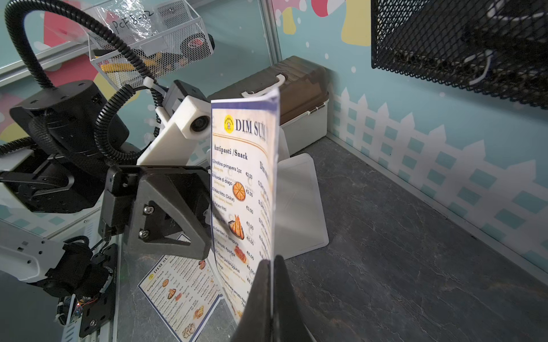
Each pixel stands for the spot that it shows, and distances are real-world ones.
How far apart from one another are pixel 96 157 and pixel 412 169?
598 millimetres

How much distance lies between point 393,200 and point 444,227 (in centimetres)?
10.0

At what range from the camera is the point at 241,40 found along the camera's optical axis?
0.66m

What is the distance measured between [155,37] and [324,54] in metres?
0.43

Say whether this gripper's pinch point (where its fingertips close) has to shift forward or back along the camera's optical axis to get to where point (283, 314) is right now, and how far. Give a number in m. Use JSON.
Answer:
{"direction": "back", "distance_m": 0.032}

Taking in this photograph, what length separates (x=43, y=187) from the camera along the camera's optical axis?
0.20 m

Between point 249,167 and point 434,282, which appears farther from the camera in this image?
point 434,282

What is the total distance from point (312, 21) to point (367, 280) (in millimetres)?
603

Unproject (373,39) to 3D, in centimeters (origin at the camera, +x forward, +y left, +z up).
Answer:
(22.3, -12.1, 13.7)

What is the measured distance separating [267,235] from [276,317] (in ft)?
0.11

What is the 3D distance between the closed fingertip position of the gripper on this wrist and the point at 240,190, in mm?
46

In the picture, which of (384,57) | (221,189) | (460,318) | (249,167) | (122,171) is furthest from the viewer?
(460,318)

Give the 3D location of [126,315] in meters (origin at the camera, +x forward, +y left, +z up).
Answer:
(0.436, 0.326, -0.319)

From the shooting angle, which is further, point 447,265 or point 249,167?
point 447,265

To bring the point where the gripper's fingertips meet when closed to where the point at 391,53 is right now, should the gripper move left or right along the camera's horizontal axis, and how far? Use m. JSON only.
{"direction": "right", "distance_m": 0.137}

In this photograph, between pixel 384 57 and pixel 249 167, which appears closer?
pixel 249 167

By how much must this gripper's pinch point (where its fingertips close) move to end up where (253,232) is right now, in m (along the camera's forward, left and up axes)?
(0.015, 0.010, 0.015)

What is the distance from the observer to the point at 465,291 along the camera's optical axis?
32.9 centimetres

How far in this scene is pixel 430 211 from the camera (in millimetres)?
425

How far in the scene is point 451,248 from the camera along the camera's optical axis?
0.37 meters

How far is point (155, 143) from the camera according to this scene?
0.563 ft

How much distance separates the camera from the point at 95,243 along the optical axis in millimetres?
590

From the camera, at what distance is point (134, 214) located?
0.16 metres

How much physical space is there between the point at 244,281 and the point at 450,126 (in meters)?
0.45

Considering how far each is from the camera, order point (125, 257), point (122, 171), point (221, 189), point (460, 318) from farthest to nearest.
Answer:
1. point (125, 257)
2. point (460, 318)
3. point (122, 171)
4. point (221, 189)

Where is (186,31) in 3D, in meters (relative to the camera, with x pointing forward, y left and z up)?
(0.470, 0.203, 0.308)

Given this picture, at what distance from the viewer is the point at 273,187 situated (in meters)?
0.08
